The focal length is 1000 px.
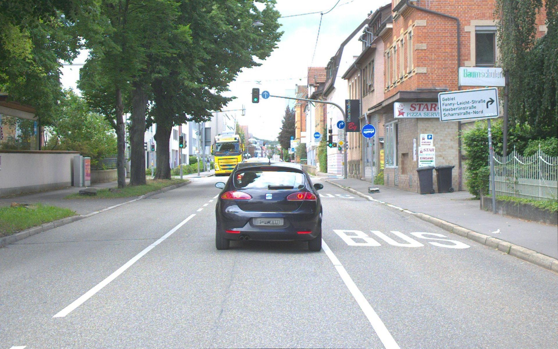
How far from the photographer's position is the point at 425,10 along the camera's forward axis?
39438 millimetres

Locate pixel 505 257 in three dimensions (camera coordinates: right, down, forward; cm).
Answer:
(362, 136, 1577)

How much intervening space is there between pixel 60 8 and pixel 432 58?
887 inches

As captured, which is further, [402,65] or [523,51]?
[402,65]

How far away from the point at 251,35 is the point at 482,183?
2526 centimetres

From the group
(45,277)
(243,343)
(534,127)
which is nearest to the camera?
(243,343)

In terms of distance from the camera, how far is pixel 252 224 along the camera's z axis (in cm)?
1520

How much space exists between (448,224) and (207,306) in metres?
13.6

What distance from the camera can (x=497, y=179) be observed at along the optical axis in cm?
2730

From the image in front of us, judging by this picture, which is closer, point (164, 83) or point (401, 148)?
point (401, 148)

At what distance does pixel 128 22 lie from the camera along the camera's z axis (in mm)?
42539

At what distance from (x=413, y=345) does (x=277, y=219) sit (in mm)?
7046

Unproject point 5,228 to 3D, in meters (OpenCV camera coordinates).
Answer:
(-5.24, 1.11, 19.25)

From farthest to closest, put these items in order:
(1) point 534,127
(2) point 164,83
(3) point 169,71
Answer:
(2) point 164,83
(3) point 169,71
(1) point 534,127

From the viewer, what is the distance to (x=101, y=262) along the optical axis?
14.9 meters

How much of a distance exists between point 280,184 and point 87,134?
41.4 m

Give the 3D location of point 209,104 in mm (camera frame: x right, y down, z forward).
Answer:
(-4002, -3882, 58534)

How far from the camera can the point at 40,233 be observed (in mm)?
20786

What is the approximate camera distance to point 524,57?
29.5 meters

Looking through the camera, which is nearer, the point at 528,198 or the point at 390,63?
the point at 528,198

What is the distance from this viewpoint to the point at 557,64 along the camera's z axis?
1175 inches

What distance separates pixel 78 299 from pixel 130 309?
1.11 meters

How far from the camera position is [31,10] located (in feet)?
67.9
